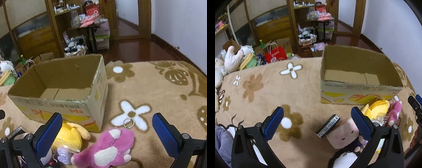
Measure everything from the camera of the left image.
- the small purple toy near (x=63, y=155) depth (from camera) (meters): 0.16
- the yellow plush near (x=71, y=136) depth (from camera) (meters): 0.17
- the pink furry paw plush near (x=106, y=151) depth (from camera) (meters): 0.15
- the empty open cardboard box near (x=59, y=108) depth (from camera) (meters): 0.17
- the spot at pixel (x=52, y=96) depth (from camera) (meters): 0.33
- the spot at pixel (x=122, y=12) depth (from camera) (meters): 1.53
